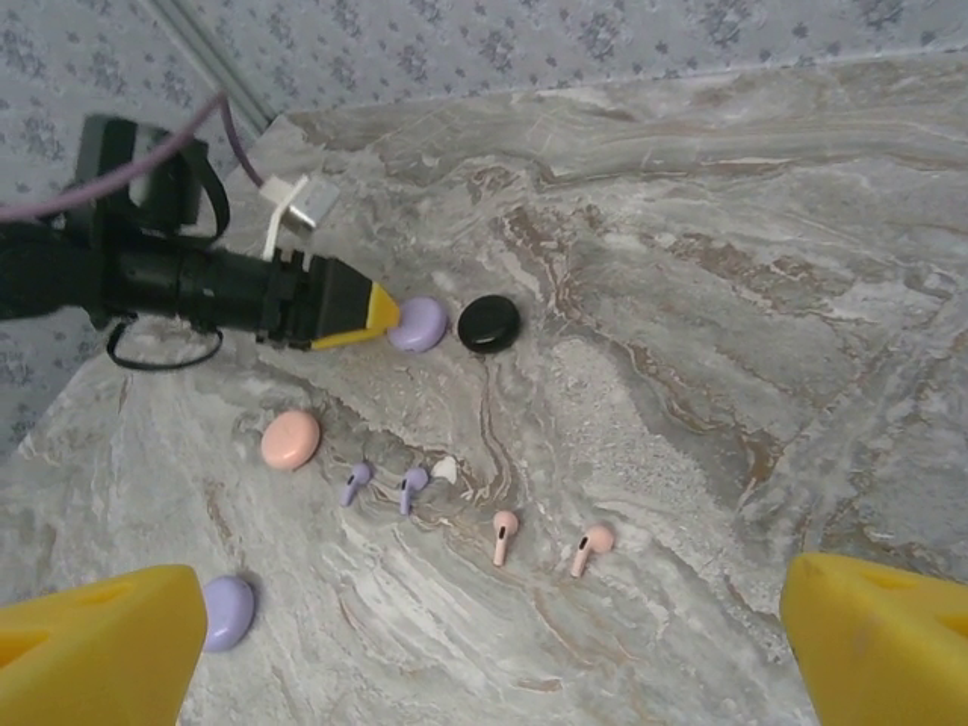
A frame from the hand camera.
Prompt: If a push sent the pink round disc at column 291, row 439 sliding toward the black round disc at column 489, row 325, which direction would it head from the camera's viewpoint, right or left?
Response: Right

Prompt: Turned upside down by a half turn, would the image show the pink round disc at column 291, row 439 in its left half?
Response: No

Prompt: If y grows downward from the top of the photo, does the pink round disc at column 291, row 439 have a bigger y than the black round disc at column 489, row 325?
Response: Yes

